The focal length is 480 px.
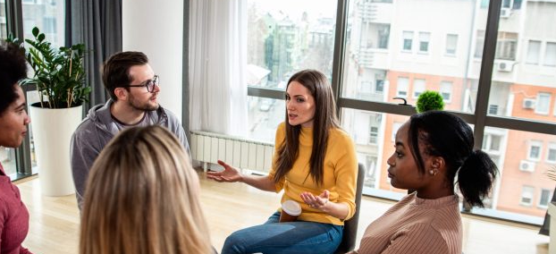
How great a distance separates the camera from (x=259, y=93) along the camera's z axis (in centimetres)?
483

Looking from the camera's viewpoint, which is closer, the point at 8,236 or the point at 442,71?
the point at 8,236

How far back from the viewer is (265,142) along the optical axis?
15.1 ft

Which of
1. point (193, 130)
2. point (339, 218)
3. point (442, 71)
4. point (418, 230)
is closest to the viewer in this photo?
point (418, 230)

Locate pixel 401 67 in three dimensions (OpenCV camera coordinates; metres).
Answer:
(1.10, -0.53, 4.22)

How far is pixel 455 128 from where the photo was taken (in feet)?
5.21

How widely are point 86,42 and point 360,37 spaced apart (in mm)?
2521

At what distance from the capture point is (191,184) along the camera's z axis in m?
0.99

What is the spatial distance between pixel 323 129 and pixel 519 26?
2.40 meters

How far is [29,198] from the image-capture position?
4080 millimetres

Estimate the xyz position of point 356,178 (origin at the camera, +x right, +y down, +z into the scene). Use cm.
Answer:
(37, 25, 228)

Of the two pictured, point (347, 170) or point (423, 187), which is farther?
point (347, 170)

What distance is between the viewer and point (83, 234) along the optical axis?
0.97 metres

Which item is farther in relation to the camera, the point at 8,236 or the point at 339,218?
the point at 339,218

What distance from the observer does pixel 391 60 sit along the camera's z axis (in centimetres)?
423

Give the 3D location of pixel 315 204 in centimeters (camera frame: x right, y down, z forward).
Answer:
(16, 31, 196)

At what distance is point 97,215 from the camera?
0.93 m

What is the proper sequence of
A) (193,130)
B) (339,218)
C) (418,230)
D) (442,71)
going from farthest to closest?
(193,130) > (442,71) > (339,218) > (418,230)

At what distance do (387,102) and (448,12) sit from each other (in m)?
0.92

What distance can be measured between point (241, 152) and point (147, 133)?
374 centimetres

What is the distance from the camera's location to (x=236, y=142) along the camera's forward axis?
472 cm

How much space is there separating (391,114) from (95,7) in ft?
9.54

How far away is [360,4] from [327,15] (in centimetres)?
33
